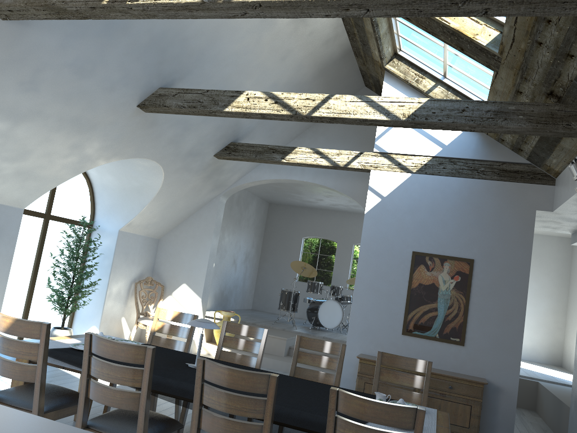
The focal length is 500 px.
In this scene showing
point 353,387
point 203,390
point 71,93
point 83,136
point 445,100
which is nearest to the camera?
point 203,390

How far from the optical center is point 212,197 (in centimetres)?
858

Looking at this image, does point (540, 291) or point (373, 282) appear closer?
point (373, 282)

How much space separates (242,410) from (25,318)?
543 cm

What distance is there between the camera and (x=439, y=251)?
6.23 metres

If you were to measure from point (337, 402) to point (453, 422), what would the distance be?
12.2ft

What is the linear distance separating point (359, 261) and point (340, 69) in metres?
2.84

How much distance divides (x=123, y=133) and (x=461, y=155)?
415cm

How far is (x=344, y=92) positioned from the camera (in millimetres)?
7984

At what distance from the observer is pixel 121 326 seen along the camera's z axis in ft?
26.6

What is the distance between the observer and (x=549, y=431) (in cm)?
687

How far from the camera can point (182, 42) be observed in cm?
509

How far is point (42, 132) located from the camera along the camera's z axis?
5.08 m

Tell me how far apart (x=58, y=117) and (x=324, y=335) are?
21.6ft

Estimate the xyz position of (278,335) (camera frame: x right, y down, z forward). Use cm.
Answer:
(-19, 211, 889)

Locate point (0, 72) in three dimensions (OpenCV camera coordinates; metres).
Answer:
(-2.43, -1.22, 4.22)

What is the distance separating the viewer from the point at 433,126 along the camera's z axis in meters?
4.63

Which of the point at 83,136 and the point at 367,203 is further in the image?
the point at 367,203

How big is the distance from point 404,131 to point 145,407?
16.3 ft

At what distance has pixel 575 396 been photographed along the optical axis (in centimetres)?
606

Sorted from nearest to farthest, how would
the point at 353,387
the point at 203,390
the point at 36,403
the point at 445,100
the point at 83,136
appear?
the point at 203,390 < the point at 36,403 < the point at 445,100 < the point at 83,136 < the point at 353,387

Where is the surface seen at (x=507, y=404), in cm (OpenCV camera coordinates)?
(252, 216, 575)

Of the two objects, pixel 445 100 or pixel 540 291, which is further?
pixel 540 291
